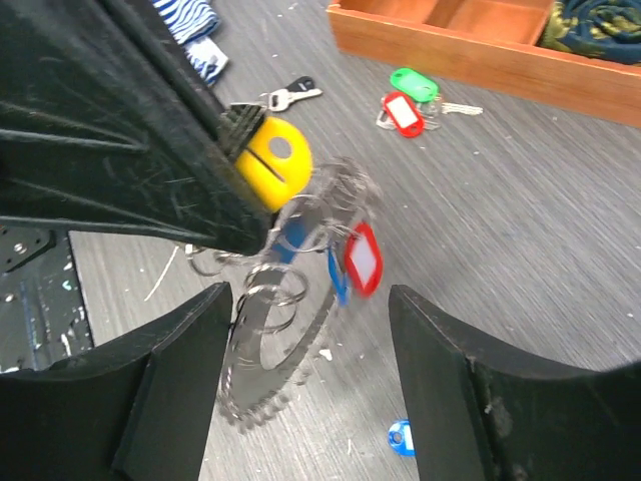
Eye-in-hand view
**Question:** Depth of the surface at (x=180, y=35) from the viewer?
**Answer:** Around 43.4 cm.

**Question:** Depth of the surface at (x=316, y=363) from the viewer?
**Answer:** Around 29.8 cm.

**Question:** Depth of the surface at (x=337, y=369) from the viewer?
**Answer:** Around 29.2 cm.

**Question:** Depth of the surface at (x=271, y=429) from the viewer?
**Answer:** Around 29.2 cm.

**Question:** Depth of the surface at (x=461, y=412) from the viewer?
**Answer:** Around 7.8 cm.

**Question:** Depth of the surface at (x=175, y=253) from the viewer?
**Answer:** Around 37.0 cm.

